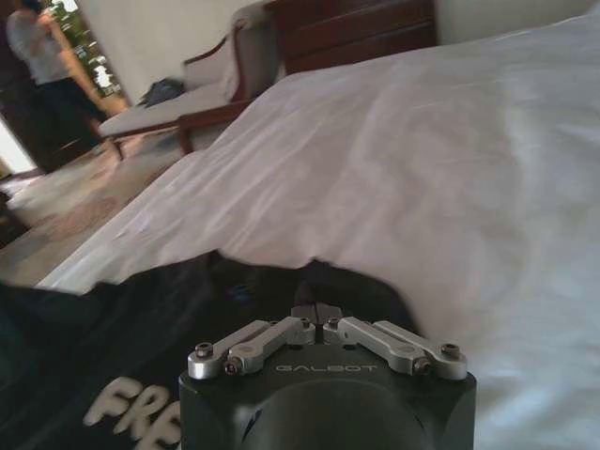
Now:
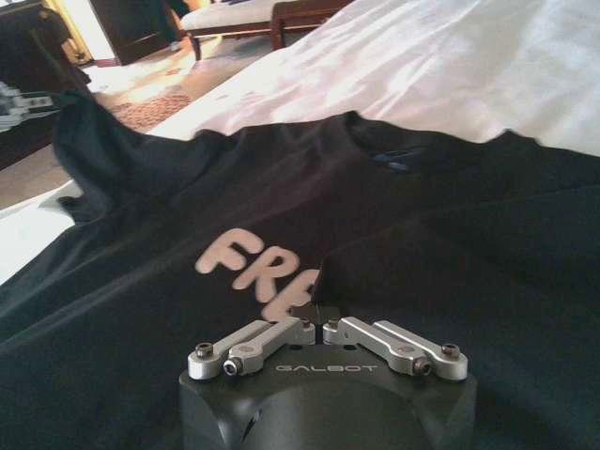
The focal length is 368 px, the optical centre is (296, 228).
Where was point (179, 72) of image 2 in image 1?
[104, 175]
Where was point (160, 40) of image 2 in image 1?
[82, 145]
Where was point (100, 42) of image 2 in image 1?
[19, 157]
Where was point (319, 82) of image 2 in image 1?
[200, 213]
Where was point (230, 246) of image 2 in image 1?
[114, 395]
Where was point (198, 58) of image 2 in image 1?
[122, 158]
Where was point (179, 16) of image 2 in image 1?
[98, 123]
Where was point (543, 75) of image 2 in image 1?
[352, 195]
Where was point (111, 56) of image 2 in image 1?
[32, 168]
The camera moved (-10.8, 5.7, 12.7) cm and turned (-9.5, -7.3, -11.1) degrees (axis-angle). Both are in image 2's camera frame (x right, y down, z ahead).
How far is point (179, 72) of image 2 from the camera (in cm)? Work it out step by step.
Same point in image 1: (104, 175)
Lens distortion: small
With the camera's turn undone = (104, 175) rotated by (9.5, 7.3, 11.1) degrees = (172, 84)
Disparity in y = 84 − 72 = 12 px
Pixels from centre = 84 − 228 = -144 px
Depth = (focal length × move down − pixels from centre × move ahead) / disparity = (368 × 5.7 − (-144) × 12.7) / 12 = (2097.6 − (-1828.8)) / 12 = 3926.4 / 12 = 327.2 cm
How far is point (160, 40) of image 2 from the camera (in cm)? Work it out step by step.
Same point in image 1: (82, 145)
Lens distortion: small
With the camera's turn undone = (82, 145) rotated by (9.5, 7.3, 11.1) degrees = (155, 49)
Disparity in y = 49 − 40 = 9 px, too small to triangulate
Estimated depth ≈ 426.2 cm
